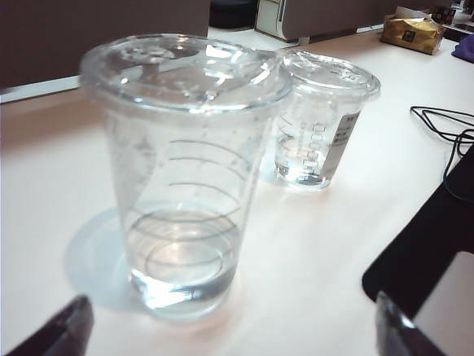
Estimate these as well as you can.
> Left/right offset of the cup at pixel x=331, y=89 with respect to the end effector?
right by 0.060 m
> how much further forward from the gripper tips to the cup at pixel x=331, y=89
about 0.230 m
